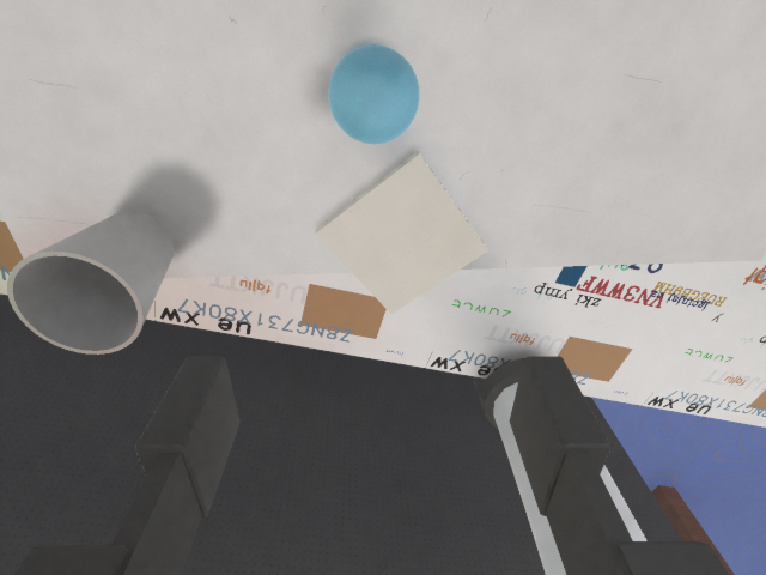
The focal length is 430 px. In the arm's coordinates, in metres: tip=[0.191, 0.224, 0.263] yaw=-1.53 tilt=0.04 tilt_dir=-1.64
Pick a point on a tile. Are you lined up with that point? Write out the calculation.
Tile: pixel (402, 235)
Where the gripper would land: (361, 148)
Gap right in the image ~ 0.031 m
Gap up in the image ~ -0.066 m
Image right, in the arm's axes = (cos(yaw), sin(yaw)) = (cos(-1.53), sin(-1.53)) = (0.041, -0.999)
Image up, in the arm's axes = (-sin(yaw), cos(yaw)) = (0.999, 0.041)
Move = gap right * image right + gap up * image up = 0.031 * (0.041, -0.999) + (-0.066) * (0.999, 0.041) = (-0.065, -0.034) m
New position = tip + move = (0.191, 0.224) + (-0.065, -0.034) = (0.126, 0.190) m
Length of the move = sqrt((-0.065)**2 + (-0.034)**2) = 0.073 m
Lined up (within 0.02 m)? 0.073 >= 0.02, so no
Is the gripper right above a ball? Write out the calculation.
Ball: pixel (374, 94)
Where the gripper would land: (361, 148)
Gap right in the image ~ 0.007 m
Gap up in the image ~ 0.043 m
Image right, in the arm's axes = (cos(yaw), sin(yaw)) = (cos(-1.53), sin(-1.53)) = (0.041, -0.999)
Image up, in the arm's axes = (-sin(yaw), cos(yaw)) = (0.999, 0.041)
Move = gap right * image right + gap up * image up = 0.007 * (0.041, -0.999) + 0.043 * (0.999, 0.041) = (0.043, -0.005) m
New position = tip + move = (0.191, 0.224) + (0.043, -0.005) = (0.234, 0.219) m
Length of the move = sqrt(0.043**2 + (-0.005)**2) = 0.043 m
Lined up (within 0.02 m)? 0.043 >= 0.02, so no
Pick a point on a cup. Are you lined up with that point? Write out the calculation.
Cup: pixel (86, 291)
Where the gripper would land: (361, 148)
Gap right in the image ~ -0.201 m
Gap up in the image ~ -0.090 m
Image right, in the arm's axes = (cos(yaw), sin(yaw)) = (cos(-1.53), sin(-1.53)) = (0.041, -0.999)
Image up, in the arm's axes = (-sin(yaw), cos(yaw)) = (0.999, 0.041)
Move = gap right * image right + gap up * image up = -0.201 * (0.041, -0.999) + (-0.090) * (0.999, 0.041) = (-0.098, 0.197) m
New position = tip + move = (0.191, 0.224) + (-0.098, 0.197) = (0.093, 0.421) m
Length of the move = sqrt((-0.098)**2 + 0.197**2) = 0.220 m
Lined up (within 0.02 m)? 0.220 >= 0.02, so no
